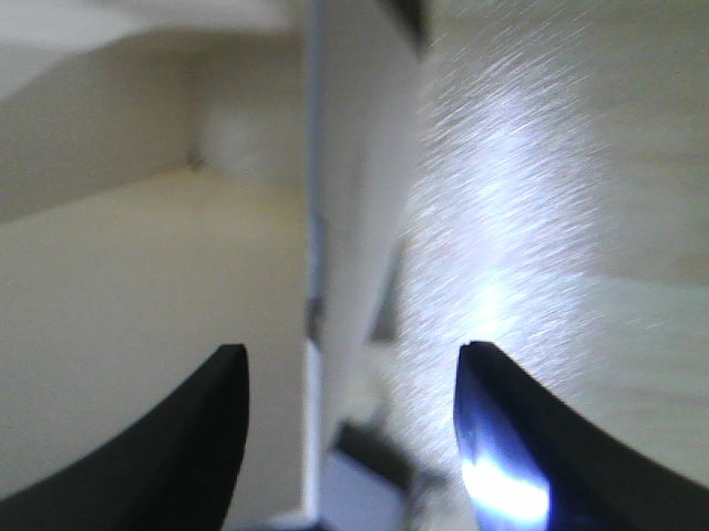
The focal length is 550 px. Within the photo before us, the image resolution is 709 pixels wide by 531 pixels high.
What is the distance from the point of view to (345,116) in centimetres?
39.4

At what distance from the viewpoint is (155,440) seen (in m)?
0.08

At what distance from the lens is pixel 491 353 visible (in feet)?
0.36

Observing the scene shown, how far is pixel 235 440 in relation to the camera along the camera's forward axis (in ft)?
0.26

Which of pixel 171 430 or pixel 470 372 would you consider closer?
pixel 171 430

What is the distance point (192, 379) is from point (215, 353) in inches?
0.40

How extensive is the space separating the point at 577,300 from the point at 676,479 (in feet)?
1.71

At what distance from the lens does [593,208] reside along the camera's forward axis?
1.762ft

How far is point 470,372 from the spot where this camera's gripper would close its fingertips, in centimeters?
2.5

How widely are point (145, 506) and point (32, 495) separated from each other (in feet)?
0.04

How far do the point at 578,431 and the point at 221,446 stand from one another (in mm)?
54

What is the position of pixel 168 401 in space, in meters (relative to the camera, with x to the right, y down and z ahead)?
(-0.031, 0.025, 0.092)

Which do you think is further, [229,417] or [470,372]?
[470,372]

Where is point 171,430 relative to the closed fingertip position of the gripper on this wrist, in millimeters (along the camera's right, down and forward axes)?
(-27, -3, -38)

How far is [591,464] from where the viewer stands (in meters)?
0.07

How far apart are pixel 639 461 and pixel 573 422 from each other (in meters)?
0.01

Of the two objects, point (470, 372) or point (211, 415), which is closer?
point (211, 415)

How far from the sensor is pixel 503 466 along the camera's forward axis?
0.320ft

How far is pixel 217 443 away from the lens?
8.2cm

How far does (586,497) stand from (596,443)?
0.058ft

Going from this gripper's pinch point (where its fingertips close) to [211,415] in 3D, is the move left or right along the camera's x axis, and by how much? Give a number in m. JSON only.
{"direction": "left", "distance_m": 0.022}

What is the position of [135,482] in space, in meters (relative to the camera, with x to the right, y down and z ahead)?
(-0.027, 0.029, 0.068)

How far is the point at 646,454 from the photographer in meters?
0.82

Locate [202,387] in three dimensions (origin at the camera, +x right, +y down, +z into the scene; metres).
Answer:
(-0.023, 0.021, 0.085)
